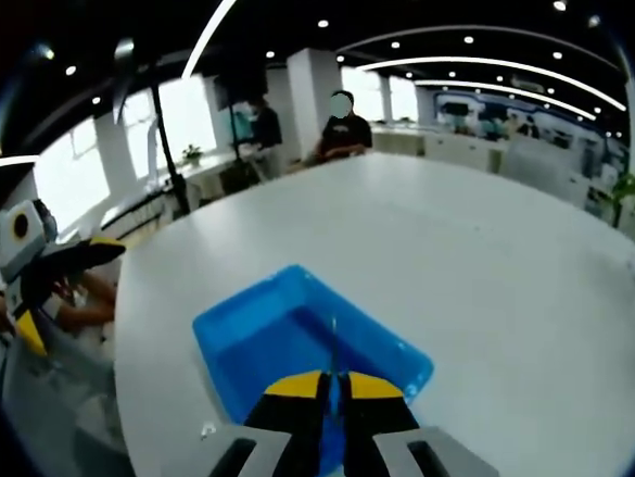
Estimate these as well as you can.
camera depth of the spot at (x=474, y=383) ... 0.134 m
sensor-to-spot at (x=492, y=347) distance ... 0.159 m
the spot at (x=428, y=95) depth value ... 4.919 m
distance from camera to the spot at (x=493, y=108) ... 3.134 m
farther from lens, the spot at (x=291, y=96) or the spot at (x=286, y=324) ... the spot at (x=291, y=96)
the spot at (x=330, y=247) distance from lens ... 0.363 m
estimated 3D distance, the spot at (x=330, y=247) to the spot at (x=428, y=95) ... 6.768 m
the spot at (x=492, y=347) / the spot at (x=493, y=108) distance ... 5.357 m
